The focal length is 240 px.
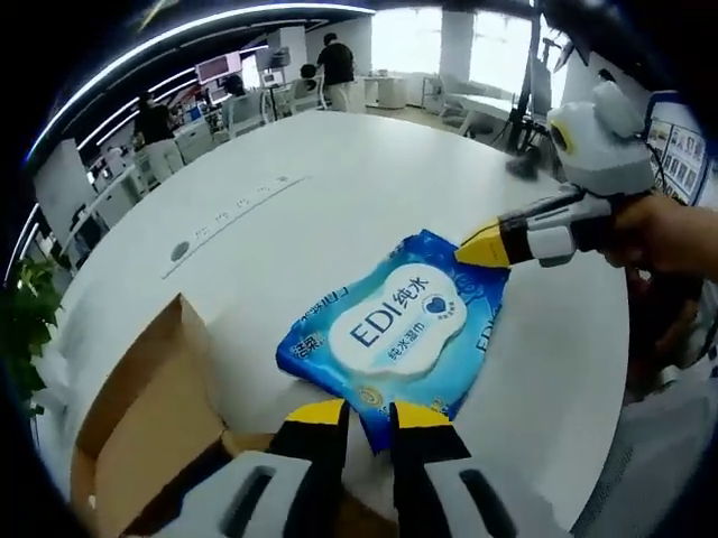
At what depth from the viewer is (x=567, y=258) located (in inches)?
4.69

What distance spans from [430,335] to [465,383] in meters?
0.040

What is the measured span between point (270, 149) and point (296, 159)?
144 millimetres

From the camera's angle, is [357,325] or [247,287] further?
[247,287]

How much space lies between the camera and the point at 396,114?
114.36 inches

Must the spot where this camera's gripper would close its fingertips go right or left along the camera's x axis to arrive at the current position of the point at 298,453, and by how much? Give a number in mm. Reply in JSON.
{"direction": "left", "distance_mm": 20}

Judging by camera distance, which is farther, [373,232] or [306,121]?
[306,121]

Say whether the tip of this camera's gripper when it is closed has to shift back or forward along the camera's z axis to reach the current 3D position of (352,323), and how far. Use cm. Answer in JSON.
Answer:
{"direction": "forward", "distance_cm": 3.7}

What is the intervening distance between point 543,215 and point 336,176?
0.322 metres

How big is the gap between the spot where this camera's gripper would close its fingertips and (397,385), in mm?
23

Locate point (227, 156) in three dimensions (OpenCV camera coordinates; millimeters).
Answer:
(-411, -387, 505)

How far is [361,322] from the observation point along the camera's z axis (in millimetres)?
162

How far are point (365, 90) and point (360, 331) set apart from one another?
411.3cm

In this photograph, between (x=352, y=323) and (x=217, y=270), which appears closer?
(x=352, y=323)

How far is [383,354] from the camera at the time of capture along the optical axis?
0.145 meters

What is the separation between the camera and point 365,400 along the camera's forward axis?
12.7 cm

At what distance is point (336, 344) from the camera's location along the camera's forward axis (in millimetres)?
153

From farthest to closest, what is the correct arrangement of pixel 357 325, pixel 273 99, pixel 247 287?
pixel 273 99 > pixel 247 287 > pixel 357 325

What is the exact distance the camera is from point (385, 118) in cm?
60.6

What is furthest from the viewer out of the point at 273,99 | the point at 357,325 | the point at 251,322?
the point at 273,99

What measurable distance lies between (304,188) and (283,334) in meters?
0.245

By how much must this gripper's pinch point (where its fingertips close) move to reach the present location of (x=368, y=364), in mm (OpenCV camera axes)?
(1, -5, 17)

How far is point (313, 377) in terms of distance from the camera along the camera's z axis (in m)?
0.135

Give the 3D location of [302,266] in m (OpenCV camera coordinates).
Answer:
(-0.072, -0.026, 0.242)

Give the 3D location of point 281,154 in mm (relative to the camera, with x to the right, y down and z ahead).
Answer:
(-204, -313, 445)

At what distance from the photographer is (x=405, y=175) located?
0.352m

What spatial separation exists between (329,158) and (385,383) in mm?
424
